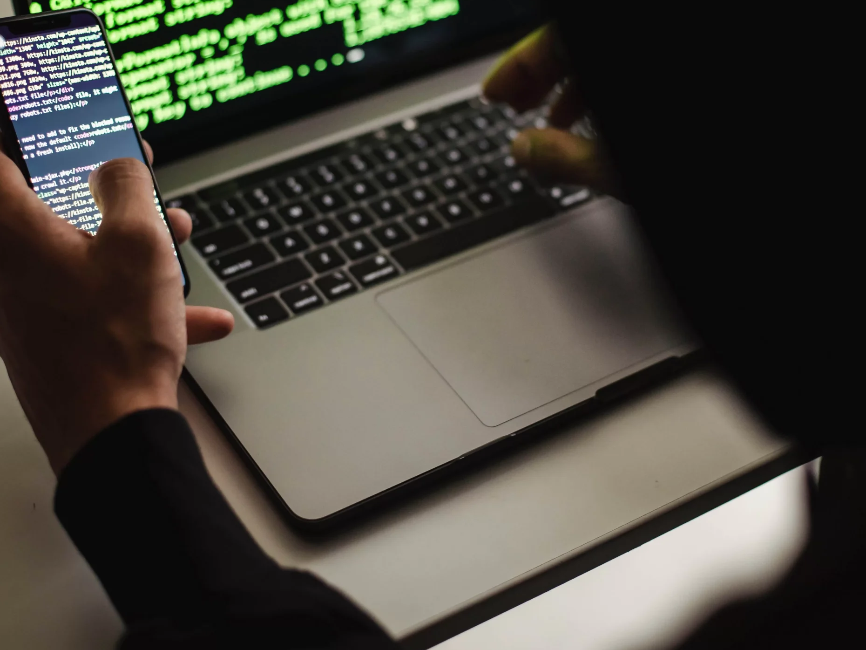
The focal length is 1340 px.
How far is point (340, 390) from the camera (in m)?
0.600
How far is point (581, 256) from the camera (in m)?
0.676
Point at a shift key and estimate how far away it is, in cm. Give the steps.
Pixel: (269, 279)
Opposite edges: (232, 292), (306, 268)
Size in the image = sqrt((306 - 232)^2 + (292 - 268)^2) = 78 px
True size: about 3.8 cm
Distance = focal length * true size / size in the image = 1340 * 3.8 / 78 = 65.3 cm
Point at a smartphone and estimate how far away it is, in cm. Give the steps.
Pixel: (60, 108)
Opposite edges: (20, 17), (184, 294)
Size in the image = sqrt((184 - 20)^2 + (294 - 17)^2) = 322 px
True size: about 14.2 cm
Distance = focal length * true size / size in the image = 1340 * 14.2 / 322 = 59.1 cm
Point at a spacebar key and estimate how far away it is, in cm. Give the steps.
Pixel: (470, 234)
Opposite edges: (396, 260), (549, 206)
Size in the image = sqrt((549 - 396)^2 + (260 - 206)^2) = 162 px
True size: about 8.3 cm
Distance = focal length * true size / size in the image = 1340 * 8.3 / 162 = 68.7 cm
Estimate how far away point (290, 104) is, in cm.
73.7
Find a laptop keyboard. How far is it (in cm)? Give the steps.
Pixel: (367, 209)
Opposite edges: (202, 256), (588, 191)
Size in the image = sqrt((588 - 202)^2 + (256 - 191)^2) = 391 px
True size: about 20.3 cm
Distance = focal length * true size / size in the image = 1340 * 20.3 / 391 = 69.6 cm
